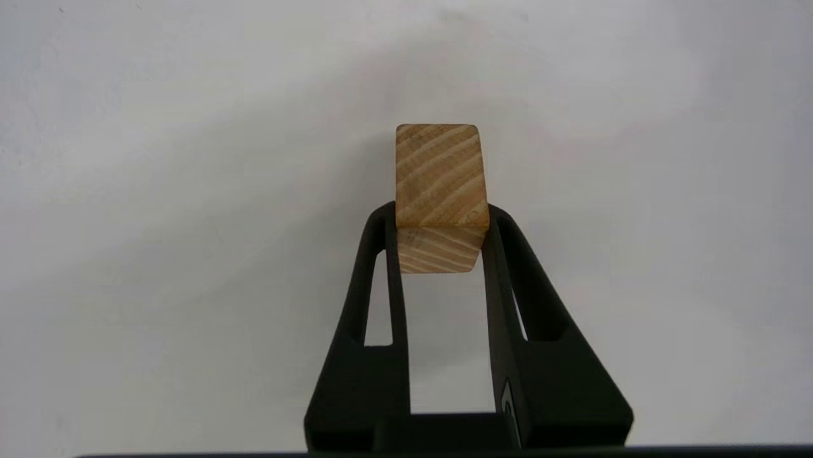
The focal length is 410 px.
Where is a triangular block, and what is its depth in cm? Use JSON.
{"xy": [441, 175], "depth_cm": 12.0}
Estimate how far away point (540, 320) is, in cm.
9.6
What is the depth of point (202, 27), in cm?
14.3
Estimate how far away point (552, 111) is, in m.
0.158
